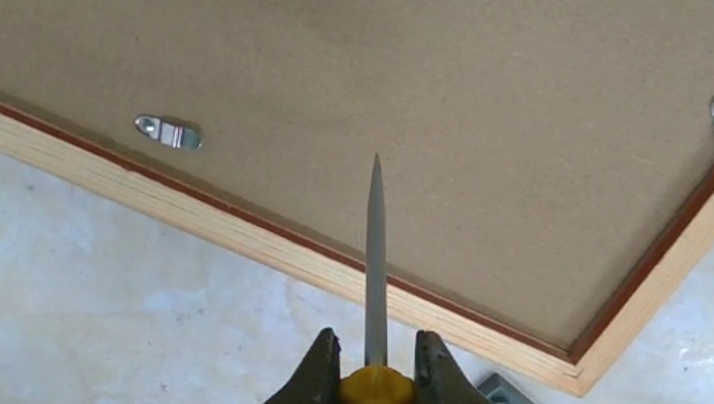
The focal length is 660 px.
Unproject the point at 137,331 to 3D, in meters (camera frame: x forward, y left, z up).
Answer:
(0.280, 0.094, -0.056)

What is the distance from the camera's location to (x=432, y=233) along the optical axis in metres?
0.25

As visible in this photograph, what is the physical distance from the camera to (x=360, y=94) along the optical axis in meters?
0.23

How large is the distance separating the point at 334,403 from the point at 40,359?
0.23 metres

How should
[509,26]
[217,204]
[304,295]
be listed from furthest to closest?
[304,295]
[217,204]
[509,26]

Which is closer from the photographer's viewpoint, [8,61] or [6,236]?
[8,61]

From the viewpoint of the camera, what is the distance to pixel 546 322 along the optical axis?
0.885 feet

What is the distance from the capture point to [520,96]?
0.23 m

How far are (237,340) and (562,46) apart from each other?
0.17m

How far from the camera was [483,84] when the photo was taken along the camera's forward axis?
232mm

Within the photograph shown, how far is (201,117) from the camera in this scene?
237 millimetres

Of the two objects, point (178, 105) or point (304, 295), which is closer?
point (178, 105)

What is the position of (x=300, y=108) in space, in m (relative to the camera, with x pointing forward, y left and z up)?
(0.235, 0.020, 0.032)

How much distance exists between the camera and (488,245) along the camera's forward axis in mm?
256

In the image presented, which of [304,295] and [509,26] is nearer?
[509,26]

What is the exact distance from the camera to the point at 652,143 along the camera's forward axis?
0.24m

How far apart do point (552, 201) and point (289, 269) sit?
0.10 metres

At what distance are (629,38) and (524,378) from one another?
0.499 feet

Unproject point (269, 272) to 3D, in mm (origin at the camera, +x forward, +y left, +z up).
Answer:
(270, 36, -29)

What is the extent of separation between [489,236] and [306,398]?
16.7 centimetres

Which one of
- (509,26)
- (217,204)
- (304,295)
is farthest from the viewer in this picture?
(304,295)

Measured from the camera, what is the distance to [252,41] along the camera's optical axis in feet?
0.74

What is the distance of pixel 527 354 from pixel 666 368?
0.254 feet
